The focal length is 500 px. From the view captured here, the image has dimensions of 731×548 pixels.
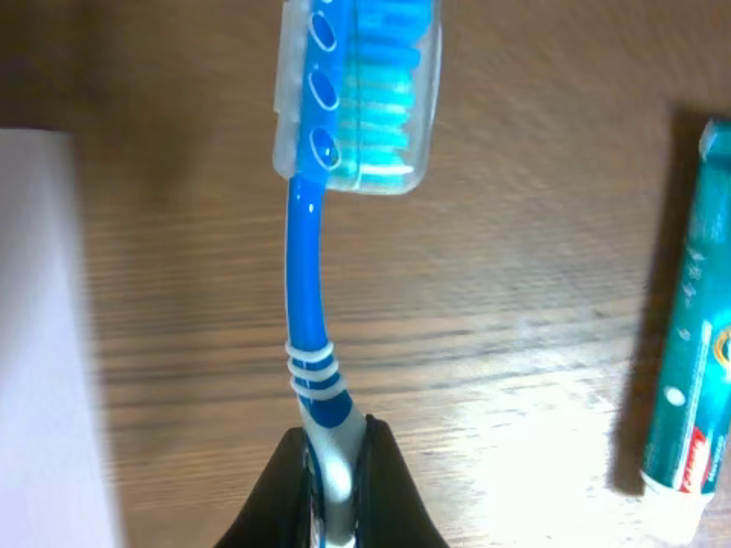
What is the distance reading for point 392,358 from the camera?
7.07 inches

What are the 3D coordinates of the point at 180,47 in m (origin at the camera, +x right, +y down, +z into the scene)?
(-0.056, -0.068, 0.144)

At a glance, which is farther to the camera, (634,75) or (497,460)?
(497,460)

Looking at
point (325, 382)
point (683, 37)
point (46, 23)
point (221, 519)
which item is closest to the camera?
point (325, 382)

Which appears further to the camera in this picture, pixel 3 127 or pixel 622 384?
pixel 622 384

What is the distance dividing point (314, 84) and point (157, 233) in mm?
93

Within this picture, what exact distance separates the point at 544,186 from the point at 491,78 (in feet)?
0.130

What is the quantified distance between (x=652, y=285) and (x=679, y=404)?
0.042 meters

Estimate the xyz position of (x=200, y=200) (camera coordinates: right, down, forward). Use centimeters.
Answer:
(-5.4, -2.4, 15.6)

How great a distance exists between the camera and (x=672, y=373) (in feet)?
0.599

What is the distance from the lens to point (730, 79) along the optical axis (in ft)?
0.557

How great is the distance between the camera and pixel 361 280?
17.0 cm

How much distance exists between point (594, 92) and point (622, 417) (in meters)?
0.121

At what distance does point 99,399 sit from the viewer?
6.65 inches

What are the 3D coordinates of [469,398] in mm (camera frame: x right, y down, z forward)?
(38, 46, 188)

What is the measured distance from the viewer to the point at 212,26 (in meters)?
0.144

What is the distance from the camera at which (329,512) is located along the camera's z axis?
80 mm

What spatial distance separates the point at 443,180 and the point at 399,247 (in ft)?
0.086

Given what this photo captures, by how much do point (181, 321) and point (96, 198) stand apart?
0.162 feet

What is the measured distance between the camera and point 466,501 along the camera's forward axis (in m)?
0.201

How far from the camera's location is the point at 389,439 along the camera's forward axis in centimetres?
8.5

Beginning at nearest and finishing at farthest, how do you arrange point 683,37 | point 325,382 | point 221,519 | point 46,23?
point 325,382 < point 46,23 < point 683,37 < point 221,519

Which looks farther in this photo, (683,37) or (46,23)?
(683,37)
